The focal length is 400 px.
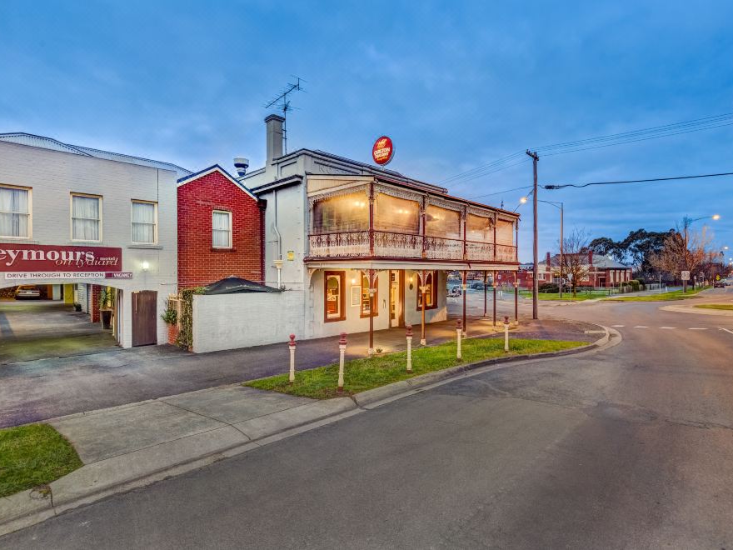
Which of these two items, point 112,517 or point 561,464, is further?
point 561,464

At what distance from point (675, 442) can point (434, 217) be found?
16833 millimetres

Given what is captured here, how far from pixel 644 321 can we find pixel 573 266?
2296cm

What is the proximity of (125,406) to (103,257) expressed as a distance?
8.18m

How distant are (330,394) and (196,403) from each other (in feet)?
8.80

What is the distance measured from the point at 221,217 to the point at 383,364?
10576 mm

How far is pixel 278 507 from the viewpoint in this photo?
4.55 meters

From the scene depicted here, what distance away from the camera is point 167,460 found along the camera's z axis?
19.1 ft

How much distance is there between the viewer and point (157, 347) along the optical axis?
14866mm

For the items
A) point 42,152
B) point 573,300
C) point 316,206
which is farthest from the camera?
point 573,300

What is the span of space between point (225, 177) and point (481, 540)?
666 inches

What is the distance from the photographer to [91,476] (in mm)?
5319

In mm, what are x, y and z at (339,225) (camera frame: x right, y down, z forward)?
(-1244, -2321, 18955)

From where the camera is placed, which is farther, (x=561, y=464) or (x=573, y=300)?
(x=573, y=300)

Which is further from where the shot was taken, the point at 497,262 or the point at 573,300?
the point at 573,300

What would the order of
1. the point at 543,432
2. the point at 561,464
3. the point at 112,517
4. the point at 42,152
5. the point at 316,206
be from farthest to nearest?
the point at 316,206 → the point at 42,152 → the point at 543,432 → the point at 561,464 → the point at 112,517

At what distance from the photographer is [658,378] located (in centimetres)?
990

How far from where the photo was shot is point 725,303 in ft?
105

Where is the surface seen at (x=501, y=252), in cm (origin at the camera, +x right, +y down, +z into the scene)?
(760, -125, 2253)

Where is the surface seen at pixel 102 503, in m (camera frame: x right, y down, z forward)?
(-3.07, 2.66, 4.80)

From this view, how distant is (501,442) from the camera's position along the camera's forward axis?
20.2ft

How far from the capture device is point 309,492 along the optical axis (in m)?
4.85

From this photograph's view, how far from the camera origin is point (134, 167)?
15234 millimetres
